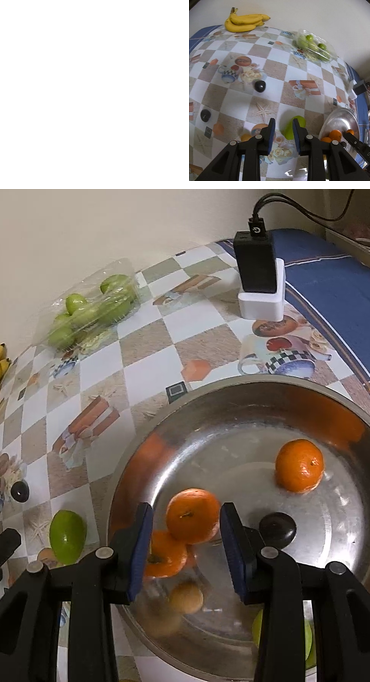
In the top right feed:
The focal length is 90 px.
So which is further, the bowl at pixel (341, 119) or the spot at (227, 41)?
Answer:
Ranking the bowl at pixel (341, 119) and the spot at (227, 41) by depth, the farther comes out as the spot at (227, 41).
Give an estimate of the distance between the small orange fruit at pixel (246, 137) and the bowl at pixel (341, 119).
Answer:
The vector from the small orange fruit at pixel (246, 137) to the bowl at pixel (341, 119) has a length of 28.1 cm.
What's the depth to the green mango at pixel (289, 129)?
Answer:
From where the picture was taken, the green mango at pixel (289, 129) is about 15.4 cm away.
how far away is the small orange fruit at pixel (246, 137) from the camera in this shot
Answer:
The depth of the small orange fruit at pixel (246, 137) is 13.3 cm.
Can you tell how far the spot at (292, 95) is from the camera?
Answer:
The distance between the lens and the spot at (292, 95) is 21.5 cm.
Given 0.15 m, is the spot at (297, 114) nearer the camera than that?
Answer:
nope
